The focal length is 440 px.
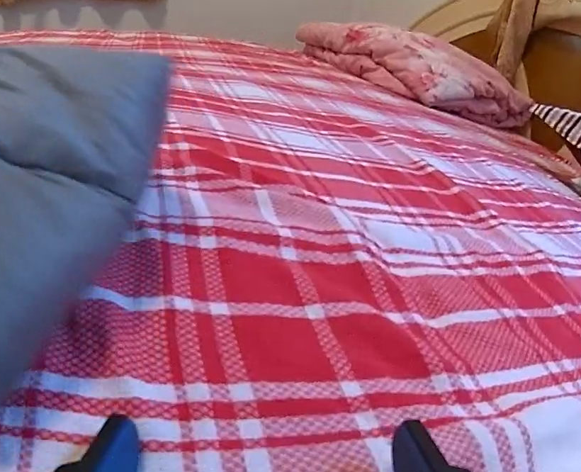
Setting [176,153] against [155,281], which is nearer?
[155,281]

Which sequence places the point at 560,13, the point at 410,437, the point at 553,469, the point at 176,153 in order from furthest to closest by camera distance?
1. the point at 560,13
2. the point at 176,153
3. the point at 553,469
4. the point at 410,437

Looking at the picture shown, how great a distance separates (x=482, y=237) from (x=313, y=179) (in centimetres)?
13.2

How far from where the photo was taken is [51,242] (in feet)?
0.379

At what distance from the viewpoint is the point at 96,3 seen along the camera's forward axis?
1757 mm

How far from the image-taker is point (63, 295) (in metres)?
0.116

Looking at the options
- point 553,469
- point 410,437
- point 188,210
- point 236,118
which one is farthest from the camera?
point 236,118

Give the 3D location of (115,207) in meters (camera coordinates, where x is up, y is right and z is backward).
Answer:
(0.011, -0.059, -0.139)

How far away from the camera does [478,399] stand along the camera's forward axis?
151mm

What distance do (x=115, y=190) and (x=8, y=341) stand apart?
0.211ft

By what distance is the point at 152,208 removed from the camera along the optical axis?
219 millimetres

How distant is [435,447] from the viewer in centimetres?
9.2

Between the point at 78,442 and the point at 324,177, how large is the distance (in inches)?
10.14

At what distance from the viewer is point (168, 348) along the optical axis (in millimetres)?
141

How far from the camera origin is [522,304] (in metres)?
0.228

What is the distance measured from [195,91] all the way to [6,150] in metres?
0.389

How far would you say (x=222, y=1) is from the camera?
1.942m

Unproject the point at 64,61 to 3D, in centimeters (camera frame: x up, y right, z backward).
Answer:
(7.2, -8.5, -14.4)

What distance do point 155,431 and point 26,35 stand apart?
1168 mm

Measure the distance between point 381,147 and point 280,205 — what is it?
23.0cm

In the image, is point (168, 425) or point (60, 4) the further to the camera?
point (60, 4)

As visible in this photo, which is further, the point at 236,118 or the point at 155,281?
the point at 236,118

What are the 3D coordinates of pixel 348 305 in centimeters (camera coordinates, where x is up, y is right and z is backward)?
(-3.0, 2.5, -18.7)
